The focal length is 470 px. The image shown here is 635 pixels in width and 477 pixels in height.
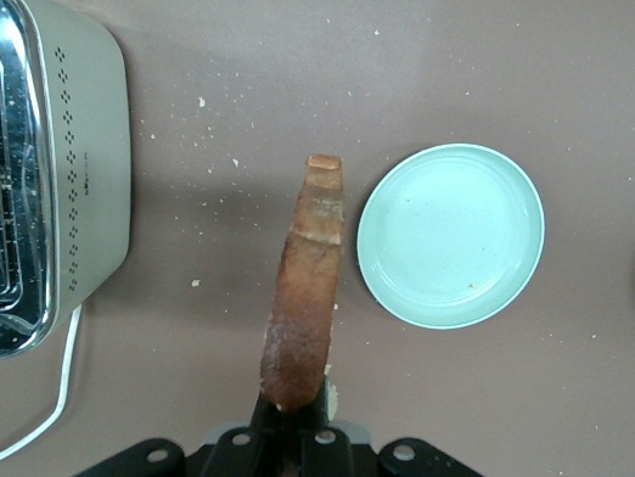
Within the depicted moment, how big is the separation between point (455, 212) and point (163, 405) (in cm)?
38.7

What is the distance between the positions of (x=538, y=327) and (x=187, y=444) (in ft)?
1.406

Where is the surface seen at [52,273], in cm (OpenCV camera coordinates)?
(-17.2, 2.2, 30.8)

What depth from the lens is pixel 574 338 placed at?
0.553 metres

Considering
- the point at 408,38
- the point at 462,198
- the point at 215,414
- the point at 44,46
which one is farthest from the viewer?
the point at 215,414

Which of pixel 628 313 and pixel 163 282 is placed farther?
pixel 628 313

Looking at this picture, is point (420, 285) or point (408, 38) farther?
point (420, 285)

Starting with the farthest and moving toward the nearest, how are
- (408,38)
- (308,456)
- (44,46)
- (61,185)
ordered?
(408,38) → (61,185) → (44,46) → (308,456)

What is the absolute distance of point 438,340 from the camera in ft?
1.772

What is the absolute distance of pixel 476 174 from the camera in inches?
18.97

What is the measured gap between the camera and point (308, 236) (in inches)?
6.12

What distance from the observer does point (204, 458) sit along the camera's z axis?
4.73 inches

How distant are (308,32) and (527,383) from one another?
0.469 metres

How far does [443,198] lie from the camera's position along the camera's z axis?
48.9cm

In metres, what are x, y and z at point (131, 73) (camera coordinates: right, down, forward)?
(-0.175, -0.155, 0.439)

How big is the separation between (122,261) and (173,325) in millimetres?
94

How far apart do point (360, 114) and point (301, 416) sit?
1.237ft

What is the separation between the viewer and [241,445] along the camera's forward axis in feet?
0.379

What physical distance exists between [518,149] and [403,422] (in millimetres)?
341

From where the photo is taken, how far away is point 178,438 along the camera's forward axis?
0.550 metres

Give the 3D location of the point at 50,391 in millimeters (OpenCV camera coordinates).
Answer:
(-292, 166, 520)

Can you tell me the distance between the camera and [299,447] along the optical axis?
0.119 meters

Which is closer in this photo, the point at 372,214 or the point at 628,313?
the point at 372,214
